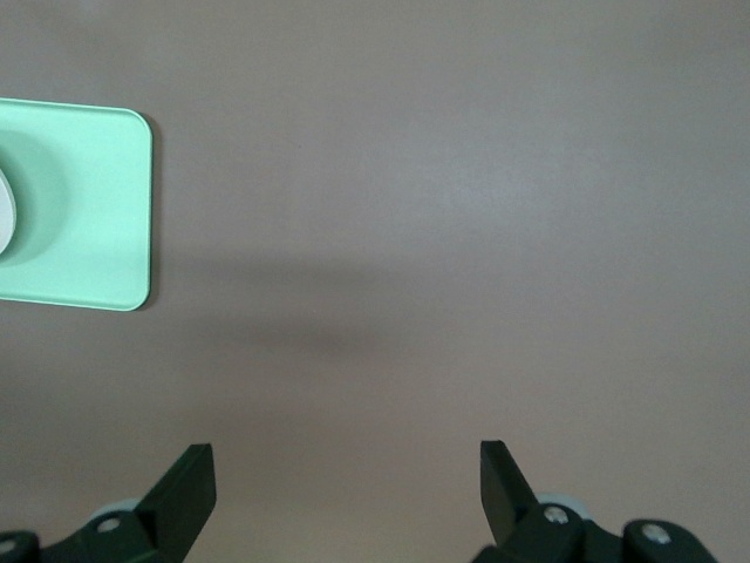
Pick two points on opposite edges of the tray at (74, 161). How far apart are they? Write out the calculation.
Real size ~ 26.5 cm
Opposite edges: (73, 305), (76, 105)
Size in pixels = sqrt((76 - 73)**2 + (305 - 105)**2) = 200 px
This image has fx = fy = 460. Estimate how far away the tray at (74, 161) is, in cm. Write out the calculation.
Depth = focal length * real size / size in pixels = 460 * 26.5 / 200 = 61.0 cm
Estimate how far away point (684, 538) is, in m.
0.093
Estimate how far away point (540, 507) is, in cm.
10.8
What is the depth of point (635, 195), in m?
0.563
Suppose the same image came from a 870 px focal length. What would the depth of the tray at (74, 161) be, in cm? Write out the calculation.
Depth = focal length * real size / size in pixels = 870 * 26.5 / 200 = 115.3 cm
